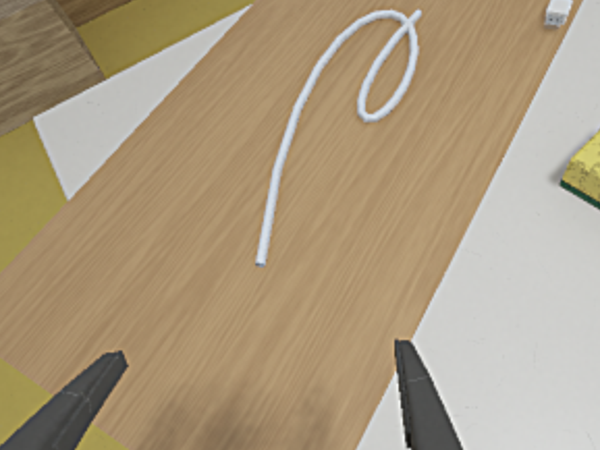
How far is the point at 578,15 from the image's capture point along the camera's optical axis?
1.205 ft

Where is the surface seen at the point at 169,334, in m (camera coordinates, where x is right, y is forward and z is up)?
(-0.084, 0.294, -0.073)

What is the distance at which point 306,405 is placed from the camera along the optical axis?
246 millimetres

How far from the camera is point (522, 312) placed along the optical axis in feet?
0.798

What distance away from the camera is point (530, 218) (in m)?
0.275

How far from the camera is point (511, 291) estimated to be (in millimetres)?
252

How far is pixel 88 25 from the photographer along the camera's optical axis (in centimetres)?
237.8

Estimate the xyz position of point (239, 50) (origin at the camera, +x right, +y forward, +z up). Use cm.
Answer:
(-5.2, 44.2, 16.1)

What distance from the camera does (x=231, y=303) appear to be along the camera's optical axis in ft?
0.970

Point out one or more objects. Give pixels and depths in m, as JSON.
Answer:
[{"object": "USB stick", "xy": [557, 13], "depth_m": 0.361}]

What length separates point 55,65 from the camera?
1.968 metres
